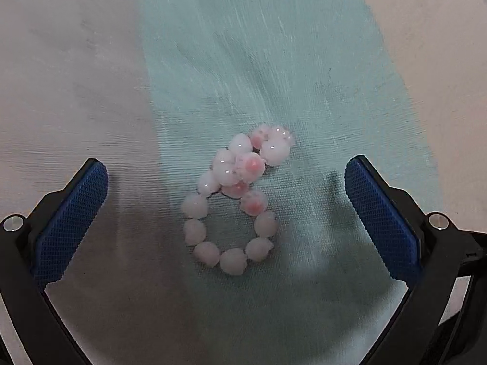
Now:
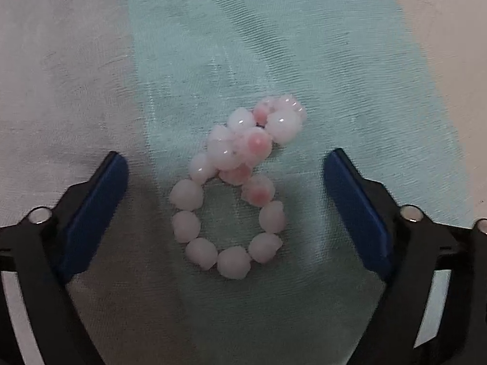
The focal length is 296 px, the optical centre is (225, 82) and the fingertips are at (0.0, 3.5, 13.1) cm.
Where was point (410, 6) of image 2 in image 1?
[396, 40]
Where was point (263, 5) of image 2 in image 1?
[260, 44]
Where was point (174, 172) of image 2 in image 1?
[184, 187]
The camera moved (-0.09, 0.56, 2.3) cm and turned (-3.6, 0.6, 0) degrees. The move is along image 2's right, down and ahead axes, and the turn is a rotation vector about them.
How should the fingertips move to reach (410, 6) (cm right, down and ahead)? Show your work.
Same point in image 1: (396, 40)
Lens distortion: too large to triangulate
Depth by eye ≈ 14.1 cm
Right of the camera ≈ 10.6 cm
Down from the camera ≈ -4.3 cm
Offset = (right, down, depth) - fingertips = (10.6, -4.3, 14.1) - (0.0, 3.5, 13.1) = (10.6, -7.8, 1.0) cm
Between the fingers? no
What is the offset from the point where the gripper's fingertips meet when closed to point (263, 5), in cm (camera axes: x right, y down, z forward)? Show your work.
Same point in image 1: (260, 44)
Lens distortion: too large to triangulate
Depth by eye ≈ 13.6 cm
Right of the camera = (x - centre x) * depth / focal length = (263 - 225) * 13.6 / 296 = 1.7 cm
Down from the camera = (y - centre y) * depth / focal length = (5 - 82) * 13.6 / 296 = -3.5 cm
Offset = (right, down, depth) - fingertips = (1.7, -3.5, 13.6) - (0.0, 3.5, 13.1) = (1.7, -7.0, 0.5) cm
Between the fingers? no
